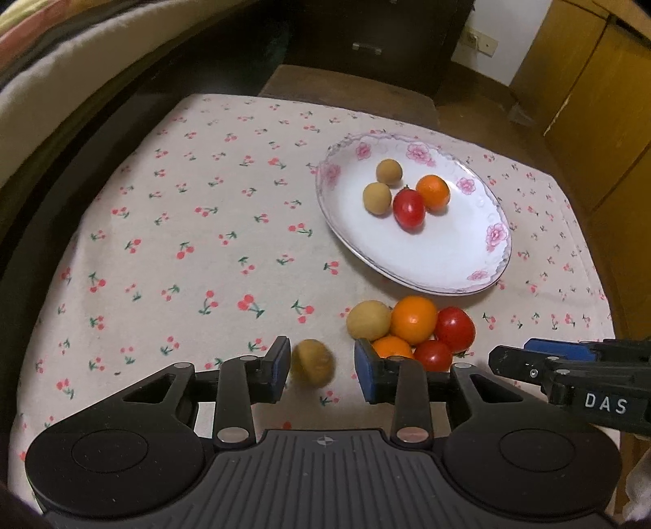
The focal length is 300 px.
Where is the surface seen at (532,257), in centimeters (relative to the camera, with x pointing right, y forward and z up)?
(23.8, 29.0, 2.0)

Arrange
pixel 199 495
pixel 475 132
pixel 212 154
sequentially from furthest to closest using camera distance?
pixel 475 132
pixel 212 154
pixel 199 495

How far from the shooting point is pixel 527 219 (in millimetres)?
322

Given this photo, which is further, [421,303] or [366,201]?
[366,201]

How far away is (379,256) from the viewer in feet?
0.792

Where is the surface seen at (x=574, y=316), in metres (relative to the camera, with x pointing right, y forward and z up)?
(0.286, 0.259, -0.047)

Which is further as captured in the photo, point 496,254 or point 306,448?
point 496,254

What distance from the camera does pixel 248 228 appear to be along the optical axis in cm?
24.5

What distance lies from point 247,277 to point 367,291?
3.62 inches

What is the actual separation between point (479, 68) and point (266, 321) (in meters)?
1.547

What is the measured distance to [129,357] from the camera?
0.571 feet

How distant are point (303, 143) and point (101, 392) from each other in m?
0.307

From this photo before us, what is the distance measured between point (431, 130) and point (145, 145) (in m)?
0.390

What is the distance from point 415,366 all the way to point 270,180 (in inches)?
9.15

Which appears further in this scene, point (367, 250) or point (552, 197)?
point (552, 197)

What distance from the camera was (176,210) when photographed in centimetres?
23.9

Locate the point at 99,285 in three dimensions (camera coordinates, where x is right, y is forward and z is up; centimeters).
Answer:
(-17.5, 18.8, -0.8)

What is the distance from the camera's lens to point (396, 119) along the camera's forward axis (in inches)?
15.66

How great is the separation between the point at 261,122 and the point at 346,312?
0.250 m

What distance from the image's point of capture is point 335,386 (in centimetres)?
19.6

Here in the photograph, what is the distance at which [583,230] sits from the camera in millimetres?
690

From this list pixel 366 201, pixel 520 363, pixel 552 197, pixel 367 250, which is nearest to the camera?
pixel 520 363

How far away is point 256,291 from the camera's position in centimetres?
21.9
